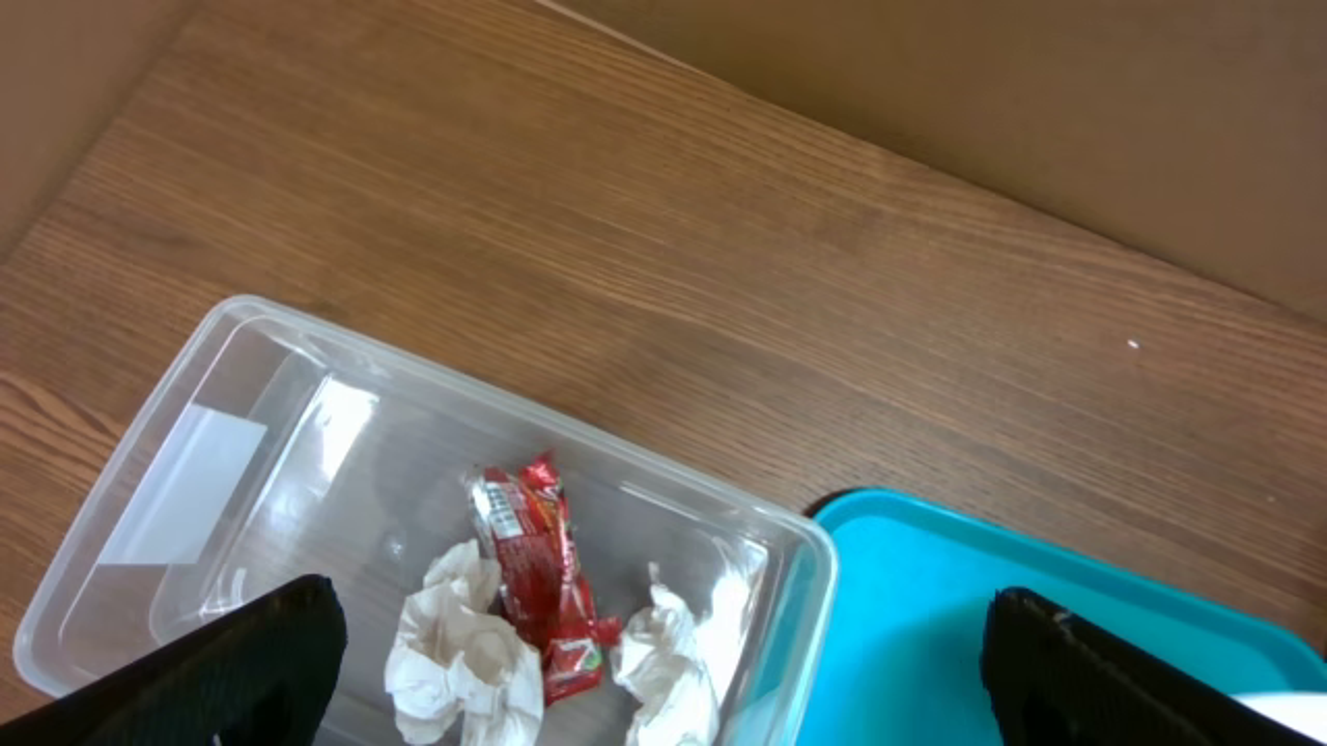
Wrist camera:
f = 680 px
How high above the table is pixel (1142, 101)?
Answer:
about 111mm
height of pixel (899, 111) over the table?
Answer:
about 37mm
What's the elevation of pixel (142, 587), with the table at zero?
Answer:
about 61mm
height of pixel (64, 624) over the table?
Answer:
about 96mm
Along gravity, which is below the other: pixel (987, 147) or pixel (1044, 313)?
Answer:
pixel (1044, 313)
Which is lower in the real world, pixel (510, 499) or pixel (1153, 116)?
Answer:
pixel (510, 499)
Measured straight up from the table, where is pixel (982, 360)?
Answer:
about 0mm
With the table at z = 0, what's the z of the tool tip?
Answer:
about 306mm
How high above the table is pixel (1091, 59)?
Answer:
about 123mm
